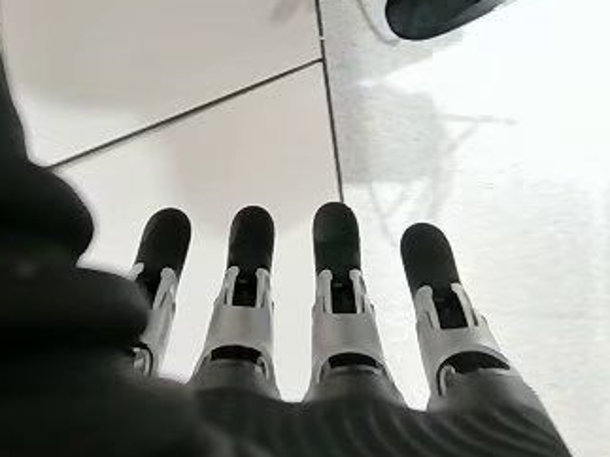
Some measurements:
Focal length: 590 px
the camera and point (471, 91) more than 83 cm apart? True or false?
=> false
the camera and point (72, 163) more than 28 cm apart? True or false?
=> false
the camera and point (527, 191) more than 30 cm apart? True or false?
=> true
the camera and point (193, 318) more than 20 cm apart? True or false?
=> true
